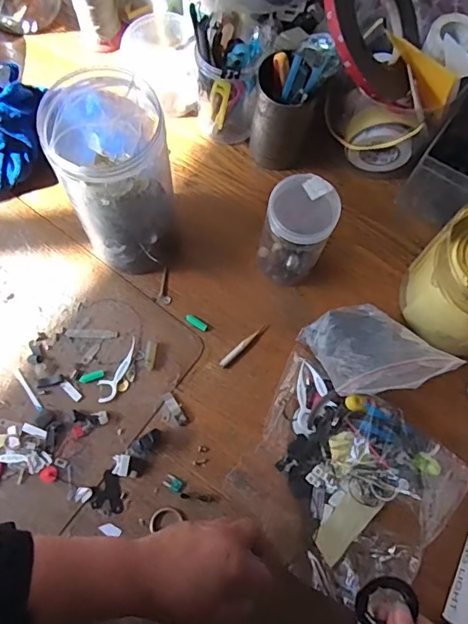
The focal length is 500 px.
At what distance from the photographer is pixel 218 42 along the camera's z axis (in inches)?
20.35

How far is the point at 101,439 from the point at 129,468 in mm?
42

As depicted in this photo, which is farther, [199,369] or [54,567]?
[199,369]

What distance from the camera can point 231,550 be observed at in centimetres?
36.7

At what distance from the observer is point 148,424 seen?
0.500 meters

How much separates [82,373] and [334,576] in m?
0.307

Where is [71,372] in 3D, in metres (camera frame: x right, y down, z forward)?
(-0.169, 0.062, 0.506)

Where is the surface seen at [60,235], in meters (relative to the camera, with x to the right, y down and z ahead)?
(-0.198, -0.088, 0.560)

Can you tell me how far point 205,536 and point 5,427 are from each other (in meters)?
0.240

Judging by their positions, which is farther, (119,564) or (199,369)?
(199,369)

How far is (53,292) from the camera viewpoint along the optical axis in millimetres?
538

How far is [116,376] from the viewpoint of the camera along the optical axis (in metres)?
0.509

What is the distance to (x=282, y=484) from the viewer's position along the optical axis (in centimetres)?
48.5

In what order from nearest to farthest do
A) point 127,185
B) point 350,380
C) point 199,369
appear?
point 350,380
point 127,185
point 199,369

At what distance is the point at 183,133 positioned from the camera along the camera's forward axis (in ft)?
2.056

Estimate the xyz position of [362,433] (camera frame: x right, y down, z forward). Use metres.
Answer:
(0.122, 0.116, 0.478)

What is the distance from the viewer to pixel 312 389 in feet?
1.636

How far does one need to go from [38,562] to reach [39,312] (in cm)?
29.9

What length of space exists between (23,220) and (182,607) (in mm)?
438

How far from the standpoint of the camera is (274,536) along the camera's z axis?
0.458m

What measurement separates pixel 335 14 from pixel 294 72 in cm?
6.8

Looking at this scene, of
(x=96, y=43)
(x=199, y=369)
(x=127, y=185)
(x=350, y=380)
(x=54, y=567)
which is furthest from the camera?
(x=96, y=43)
